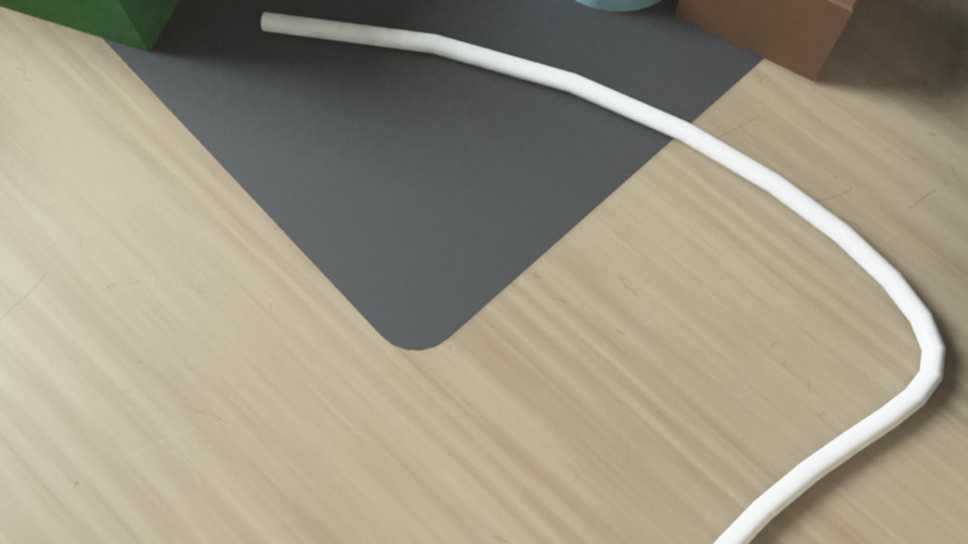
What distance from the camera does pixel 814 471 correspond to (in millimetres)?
246

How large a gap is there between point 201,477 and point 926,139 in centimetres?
23.6

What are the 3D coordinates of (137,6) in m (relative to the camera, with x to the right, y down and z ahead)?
(-0.107, -0.082, 0.288)

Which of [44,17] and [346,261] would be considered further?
[44,17]

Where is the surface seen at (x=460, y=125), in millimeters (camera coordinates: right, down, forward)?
(-7, -46, 291)

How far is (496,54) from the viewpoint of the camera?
294mm

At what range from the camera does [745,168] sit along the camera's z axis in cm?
27.9

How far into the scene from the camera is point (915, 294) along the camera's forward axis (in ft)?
0.865

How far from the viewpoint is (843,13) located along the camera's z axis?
0.264m

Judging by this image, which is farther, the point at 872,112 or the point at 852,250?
the point at 872,112

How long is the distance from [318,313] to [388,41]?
91 millimetres

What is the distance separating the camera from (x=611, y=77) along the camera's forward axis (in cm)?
29.7

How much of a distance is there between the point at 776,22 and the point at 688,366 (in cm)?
10.8

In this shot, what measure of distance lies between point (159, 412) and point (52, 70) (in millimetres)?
122

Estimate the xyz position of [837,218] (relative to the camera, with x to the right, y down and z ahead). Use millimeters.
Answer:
(103, -16, 272)

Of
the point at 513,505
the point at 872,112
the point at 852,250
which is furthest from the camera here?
the point at 872,112

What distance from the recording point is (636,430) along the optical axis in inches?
10.09

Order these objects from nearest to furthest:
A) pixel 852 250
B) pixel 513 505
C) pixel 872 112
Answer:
pixel 513 505, pixel 852 250, pixel 872 112

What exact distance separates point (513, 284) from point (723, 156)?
2.93 inches

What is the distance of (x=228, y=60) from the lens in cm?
30.1

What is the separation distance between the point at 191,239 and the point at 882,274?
20.1cm

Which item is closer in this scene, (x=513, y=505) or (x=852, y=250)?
(x=513, y=505)

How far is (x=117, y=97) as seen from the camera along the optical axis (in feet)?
0.973
